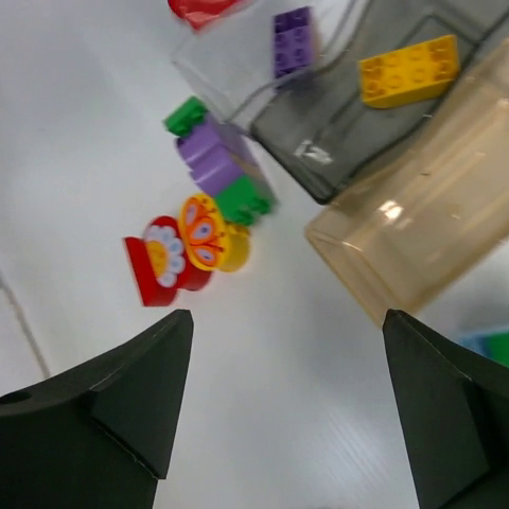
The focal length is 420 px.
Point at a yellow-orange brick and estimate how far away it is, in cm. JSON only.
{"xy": [416, 73], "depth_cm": 27.9}
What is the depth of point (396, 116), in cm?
30.5
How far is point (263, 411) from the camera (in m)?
0.32
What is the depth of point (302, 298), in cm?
32.0
